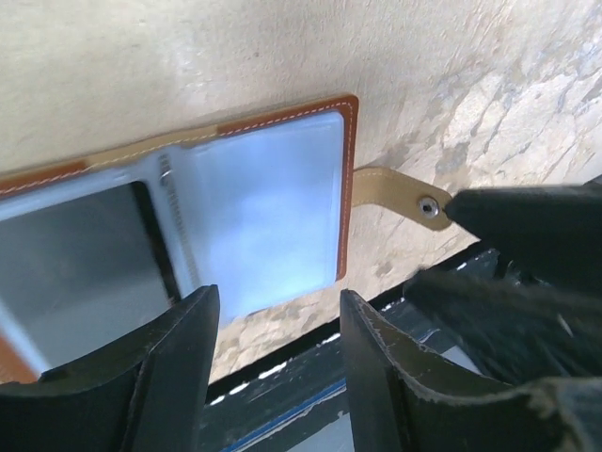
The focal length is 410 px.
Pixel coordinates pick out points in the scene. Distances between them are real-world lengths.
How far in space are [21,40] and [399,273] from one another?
230mm

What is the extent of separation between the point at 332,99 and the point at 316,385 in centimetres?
20.5

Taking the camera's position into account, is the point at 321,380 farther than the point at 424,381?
Yes

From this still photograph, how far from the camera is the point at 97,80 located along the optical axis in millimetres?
117

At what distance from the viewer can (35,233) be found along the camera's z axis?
12.3 centimetres

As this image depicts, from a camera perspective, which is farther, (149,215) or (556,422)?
(149,215)

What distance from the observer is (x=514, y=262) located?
0.145 metres

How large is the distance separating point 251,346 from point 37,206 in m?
0.142

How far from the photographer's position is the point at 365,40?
0.156 meters

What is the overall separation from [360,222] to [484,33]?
0.349ft

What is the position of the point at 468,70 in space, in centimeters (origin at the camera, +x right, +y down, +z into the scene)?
(8.1, -7.5, 19.4)

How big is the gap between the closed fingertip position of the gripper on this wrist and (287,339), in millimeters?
106

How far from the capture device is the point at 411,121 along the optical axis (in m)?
0.194

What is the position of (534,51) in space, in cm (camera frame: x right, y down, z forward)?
(12.3, -9.2, 21.1)

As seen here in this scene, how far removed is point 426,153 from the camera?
0.696 feet

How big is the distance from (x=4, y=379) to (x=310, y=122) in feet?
0.507

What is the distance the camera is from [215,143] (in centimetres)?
14.0

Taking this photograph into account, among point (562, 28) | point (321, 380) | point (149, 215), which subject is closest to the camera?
point (149, 215)

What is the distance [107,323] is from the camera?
0.156m

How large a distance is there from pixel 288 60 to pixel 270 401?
214 millimetres

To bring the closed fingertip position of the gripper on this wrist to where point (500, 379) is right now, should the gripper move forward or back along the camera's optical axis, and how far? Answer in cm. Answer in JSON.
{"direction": "back", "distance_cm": 2.7}

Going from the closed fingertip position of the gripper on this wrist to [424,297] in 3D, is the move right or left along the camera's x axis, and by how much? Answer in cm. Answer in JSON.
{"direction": "right", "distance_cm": 4.6}

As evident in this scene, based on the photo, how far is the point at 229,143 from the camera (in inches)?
5.56

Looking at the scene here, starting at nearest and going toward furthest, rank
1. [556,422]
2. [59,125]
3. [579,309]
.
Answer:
[556,422] → [579,309] → [59,125]

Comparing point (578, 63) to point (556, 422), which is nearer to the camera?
point (556, 422)

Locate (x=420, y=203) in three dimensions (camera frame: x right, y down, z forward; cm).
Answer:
(5.2, -1.0, 17.4)

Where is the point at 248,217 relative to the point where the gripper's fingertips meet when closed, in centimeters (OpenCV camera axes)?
(-1.3, -2.9, 1.6)
